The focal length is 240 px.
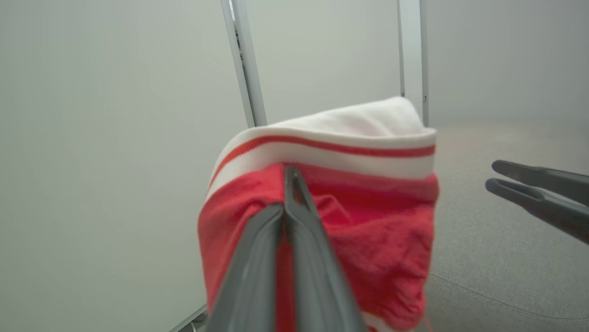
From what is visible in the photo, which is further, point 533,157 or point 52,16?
point 533,157

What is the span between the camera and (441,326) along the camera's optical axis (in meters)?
0.37

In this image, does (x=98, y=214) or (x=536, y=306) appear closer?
(x=536, y=306)

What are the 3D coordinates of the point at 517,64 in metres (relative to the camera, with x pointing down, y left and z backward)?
(-0.408, -0.897, -0.932)

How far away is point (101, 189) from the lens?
20.48 inches

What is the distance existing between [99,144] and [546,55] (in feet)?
4.77

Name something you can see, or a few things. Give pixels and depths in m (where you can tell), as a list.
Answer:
- grey seat [493, 284]: 0.344 m
- red clothing [369, 224]

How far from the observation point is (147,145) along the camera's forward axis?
1.869ft

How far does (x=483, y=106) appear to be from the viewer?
108.3 centimetres

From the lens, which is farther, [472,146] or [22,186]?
[472,146]

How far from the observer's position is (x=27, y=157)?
42.7 centimetres

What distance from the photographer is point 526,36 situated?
2.879ft

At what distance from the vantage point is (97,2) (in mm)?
458

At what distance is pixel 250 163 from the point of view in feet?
0.30

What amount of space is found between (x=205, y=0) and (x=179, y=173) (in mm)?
463

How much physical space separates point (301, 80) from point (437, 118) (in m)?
0.80

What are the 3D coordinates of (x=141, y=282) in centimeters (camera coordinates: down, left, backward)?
(29.6, 38.8, -60.3)

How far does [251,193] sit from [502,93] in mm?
1334
